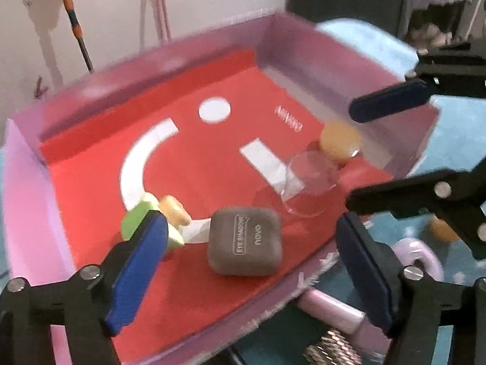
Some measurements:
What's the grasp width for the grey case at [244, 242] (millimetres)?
48 mm
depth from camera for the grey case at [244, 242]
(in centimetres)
17.1 cm
